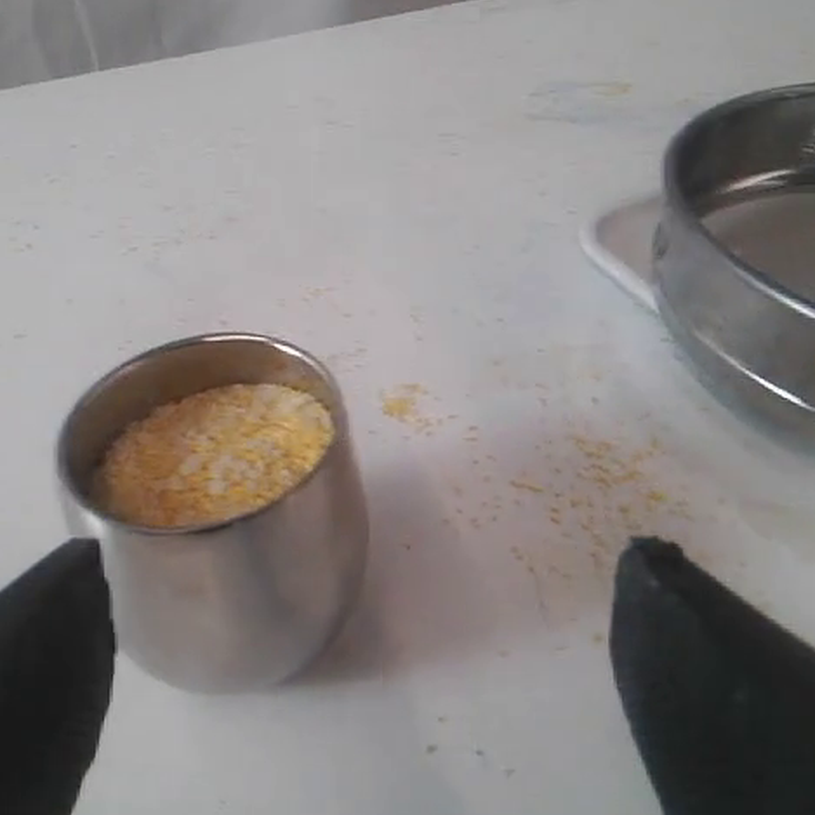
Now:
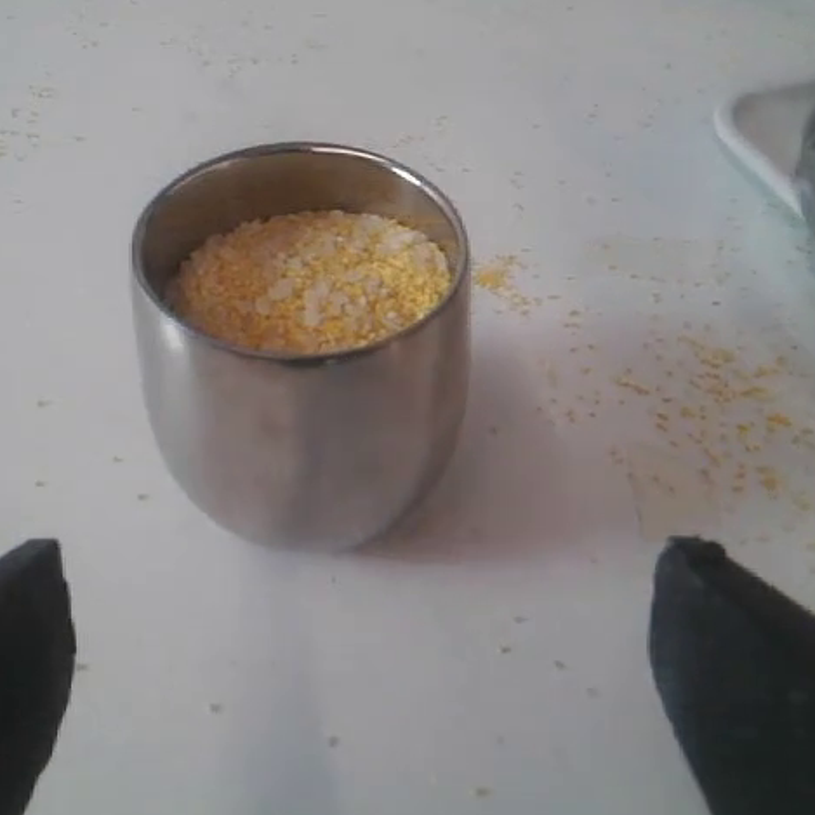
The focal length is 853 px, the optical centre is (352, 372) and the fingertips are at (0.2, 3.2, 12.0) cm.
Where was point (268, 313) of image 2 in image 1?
[180, 488]
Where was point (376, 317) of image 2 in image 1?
[271, 477]
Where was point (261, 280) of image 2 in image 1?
[173, 458]
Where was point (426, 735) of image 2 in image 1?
out of view
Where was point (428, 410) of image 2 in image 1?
[329, 549]
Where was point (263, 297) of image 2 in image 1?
[175, 473]
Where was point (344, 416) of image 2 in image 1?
[253, 567]
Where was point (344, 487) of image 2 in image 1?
[267, 630]
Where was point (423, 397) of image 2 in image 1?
[322, 537]
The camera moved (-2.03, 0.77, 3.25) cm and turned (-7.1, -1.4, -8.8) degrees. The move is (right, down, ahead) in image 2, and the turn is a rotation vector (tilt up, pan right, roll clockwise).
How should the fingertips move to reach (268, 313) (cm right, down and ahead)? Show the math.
Same point in image 1: (180, 488)
Lens distortion: small
Corrected for the turn = (180, 488) rotated by (7.1, 1.4, 8.8) degrees = (195, 356)
Disparity in x = 195 - 268 = -73 px
Pixels from centre = 195 - 352 = -157 px
Depth = (focal length · move right - pixels from centre · move ahead) / disparity = (853 · (-2.03) - (-157) · 3.25) / (-73) = (-1731.59 - (-510.25)) / (-73) = -1221.34 / (-73) = 16.7 cm
Right of the camera = (x - centre x) · depth / focal length = (268 - 352) · 16.7 / 853 = -1.6 cm
Down from the camera = (y - centre y) · depth / focal length = (313 - 372) · 16.7 / 853 = -1.2 cm
From the fingertips = (right, down, depth) - fingertips = (-1.6, -1.2, 16.7) - (0.2, 3.2, 12.0) = (-1.8, -4.4, 4.7) cm
Is that point where the fingertips would close? no
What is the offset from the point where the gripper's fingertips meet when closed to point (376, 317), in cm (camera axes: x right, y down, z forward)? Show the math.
Same point in image 1: (271, 477)
Lens distortion: small
Corrected for the turn = (271, 477) rotated by (7.1, 1.4, 8.8) degrees = (285, 359)
Disparity in x = 285 - 376 = -91 px
Pixels from centre = 285 - 352 = -67 px
Depth = (focal length · move right - pixels from centre · move ahead) / disparity = (853 · (-2.03) - (-67) · 3.25) / (-91) = (-1731.59 - (-217.75)) / (-91) = -1513.84 / (-91) = 16.6 cm
Right of the camera = (x - centre x) · depth / focal length = (376 - 352) · 16.6 / 853 = 0.5 cm
Down from the camera = (y - centre y) · depth / focal length = (317 - 372) · 16.6 / 853 = -1.1 cm
From the fingertips = (right, down, depth) - fingertips = (0.5, -1.1, 16.6) - (0.2, 3.2, 12.0) = (0.3, -4.3, 4.6) cm
Is that point where the fingertips would close? no
